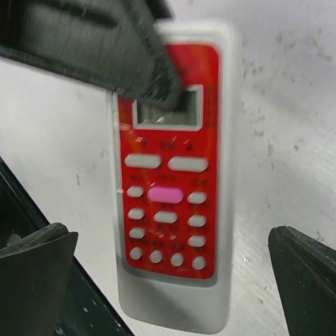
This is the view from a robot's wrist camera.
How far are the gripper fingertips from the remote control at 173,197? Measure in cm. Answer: 1.8
